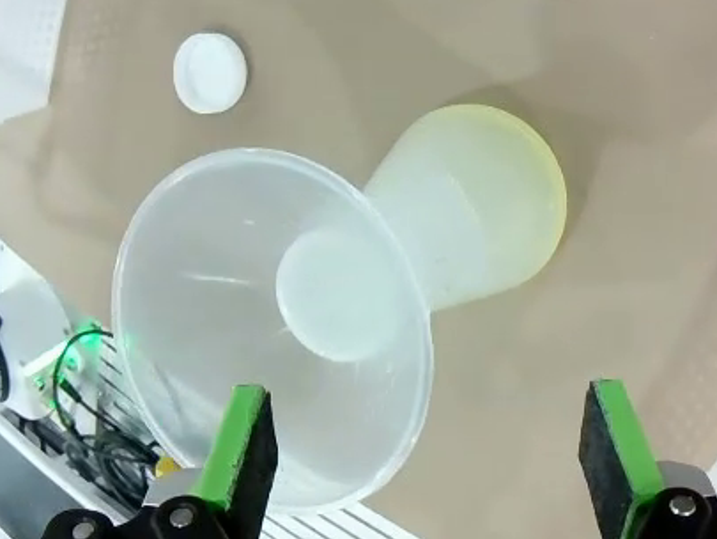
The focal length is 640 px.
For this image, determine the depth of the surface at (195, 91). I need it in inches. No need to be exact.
Approx. 16 inches

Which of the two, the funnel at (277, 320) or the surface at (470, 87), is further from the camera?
The surface at (470, 87)

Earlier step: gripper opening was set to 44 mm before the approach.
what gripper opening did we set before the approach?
44 mm

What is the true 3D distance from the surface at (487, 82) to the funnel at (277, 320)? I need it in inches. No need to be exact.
Approx. 7 inches

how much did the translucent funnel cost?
Can't tell the price from a photo.

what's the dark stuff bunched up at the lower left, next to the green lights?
black cables

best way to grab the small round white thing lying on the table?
Close the jaws gently across its outer edge, coming straight down and keeping clear of the table surface.

